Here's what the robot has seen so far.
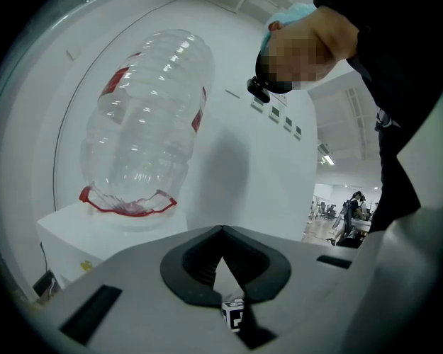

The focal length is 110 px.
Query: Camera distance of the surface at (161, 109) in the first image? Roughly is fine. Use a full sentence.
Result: The distance between the lens and the surface at (161, 109) in the first image is 14cm.
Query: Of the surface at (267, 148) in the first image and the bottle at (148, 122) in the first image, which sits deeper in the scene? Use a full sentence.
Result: In terms of distance to the camera, between the surface at (267, 148) in the first image and the bottle at (148, 122) in the first image the larger belongs to the surface at (267, 148) in the first image.
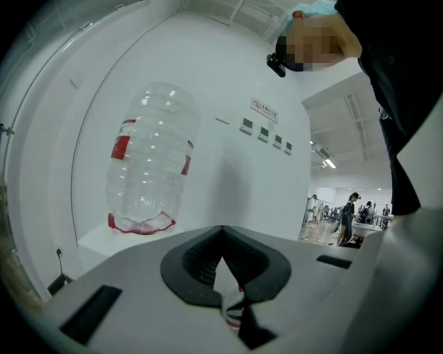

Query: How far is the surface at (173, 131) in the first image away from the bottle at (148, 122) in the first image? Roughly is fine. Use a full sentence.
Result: The 3D distance between the surface at (173, 131) in the first image and the bottle at (148, 122) in the first image comes to 4cm.
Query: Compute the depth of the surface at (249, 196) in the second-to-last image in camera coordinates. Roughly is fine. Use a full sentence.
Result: The camera is separated from the surface at (249, 196) in the second-to-last image by 49cm.
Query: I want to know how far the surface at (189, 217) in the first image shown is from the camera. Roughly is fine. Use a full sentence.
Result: Along the camera's viewing axis, the surface at (189, 217) in the first image shown is 39cm out.
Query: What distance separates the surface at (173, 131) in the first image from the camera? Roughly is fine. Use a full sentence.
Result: The depth of the surface at (173, 131) in the first image is 17cm.
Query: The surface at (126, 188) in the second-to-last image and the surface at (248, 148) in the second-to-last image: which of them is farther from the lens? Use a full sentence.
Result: When the surface at (126, 188) in the second-to-last image and the surface at (248, 148) in the second-to-last image are compared by camera distance, the farther is the surface at (248, 148) in the second-to-last image.
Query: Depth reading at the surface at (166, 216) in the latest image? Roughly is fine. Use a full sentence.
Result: The surface at (166, 216) in the latest image has a depth from the camera of 32cm.
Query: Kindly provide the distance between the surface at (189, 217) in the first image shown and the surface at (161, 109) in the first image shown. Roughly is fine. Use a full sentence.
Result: The direct distance between the surface at (189, 217) in the first image shown and the surface at (161, 109) in the first image shown works out to 37cm.
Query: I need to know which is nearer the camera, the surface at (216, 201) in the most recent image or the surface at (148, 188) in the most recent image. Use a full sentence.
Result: Measured from the camera, the closer of the surface at (216, 201) in the most recent image and the surface at (148, 188) in the most recent image is the surface at (148, 188) in the most recent image.
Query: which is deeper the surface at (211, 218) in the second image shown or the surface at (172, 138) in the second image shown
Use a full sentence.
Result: Of the pair the surface at (211, 218) in the second image shown and the surface at (172, 138) in the second image shown, the one farther out is the surface at (211, 218) in the second image shown.
